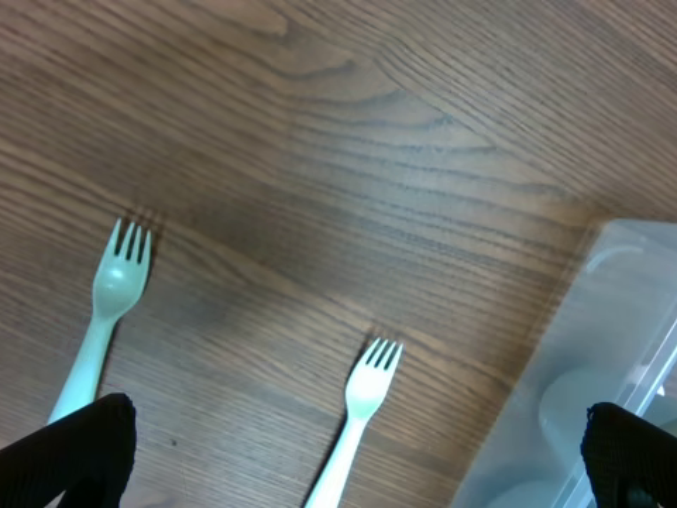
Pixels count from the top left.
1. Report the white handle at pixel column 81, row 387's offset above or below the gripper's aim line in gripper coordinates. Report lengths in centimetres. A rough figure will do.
Down: 11 centimetres
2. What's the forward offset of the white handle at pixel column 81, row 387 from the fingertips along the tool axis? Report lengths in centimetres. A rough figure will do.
About 12 centimetres
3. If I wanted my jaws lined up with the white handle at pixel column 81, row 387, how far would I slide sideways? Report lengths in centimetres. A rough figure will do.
Left: 16 centimetres
